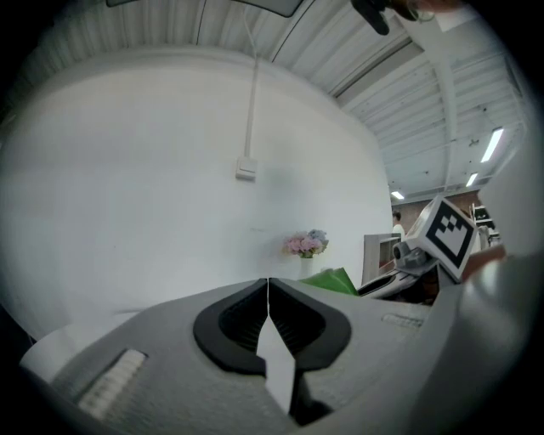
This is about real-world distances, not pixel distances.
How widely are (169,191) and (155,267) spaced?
293 millimetres

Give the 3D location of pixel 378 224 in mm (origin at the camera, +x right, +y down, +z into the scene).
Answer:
(1163, 99, 1131)

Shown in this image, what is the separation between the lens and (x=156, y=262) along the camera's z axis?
1.214 feet

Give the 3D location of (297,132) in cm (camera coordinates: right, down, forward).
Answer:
(17.6, -53.9, 73.5)

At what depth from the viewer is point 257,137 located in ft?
1.982

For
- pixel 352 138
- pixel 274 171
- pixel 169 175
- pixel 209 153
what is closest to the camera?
pixel 169 175

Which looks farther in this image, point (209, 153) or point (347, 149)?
point (347, 149)

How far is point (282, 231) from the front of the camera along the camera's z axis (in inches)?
23.98

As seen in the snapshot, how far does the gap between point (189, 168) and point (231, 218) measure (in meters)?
0.271

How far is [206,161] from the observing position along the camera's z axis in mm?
490

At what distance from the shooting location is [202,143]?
0.486 metres

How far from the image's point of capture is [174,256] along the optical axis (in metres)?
0.403

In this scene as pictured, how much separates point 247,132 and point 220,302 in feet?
2.312

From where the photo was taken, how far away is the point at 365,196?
1.043 m

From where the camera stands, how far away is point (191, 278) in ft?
1.371

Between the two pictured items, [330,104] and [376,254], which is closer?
[376,254]

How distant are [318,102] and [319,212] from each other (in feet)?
3.549
